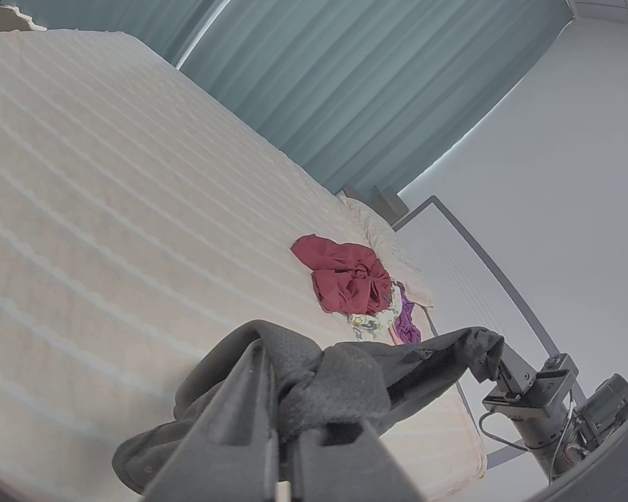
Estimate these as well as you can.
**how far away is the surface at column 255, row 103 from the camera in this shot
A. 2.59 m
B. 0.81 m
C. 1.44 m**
C

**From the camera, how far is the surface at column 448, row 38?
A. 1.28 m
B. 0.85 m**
A

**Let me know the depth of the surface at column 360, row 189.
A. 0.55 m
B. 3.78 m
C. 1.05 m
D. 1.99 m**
D

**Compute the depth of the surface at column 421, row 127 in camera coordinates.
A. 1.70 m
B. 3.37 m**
A

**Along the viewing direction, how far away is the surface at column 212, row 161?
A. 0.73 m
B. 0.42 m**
A

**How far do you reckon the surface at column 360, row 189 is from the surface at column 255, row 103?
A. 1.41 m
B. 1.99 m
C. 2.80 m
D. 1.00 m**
D

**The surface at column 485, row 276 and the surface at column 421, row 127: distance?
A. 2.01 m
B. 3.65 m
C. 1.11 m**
C

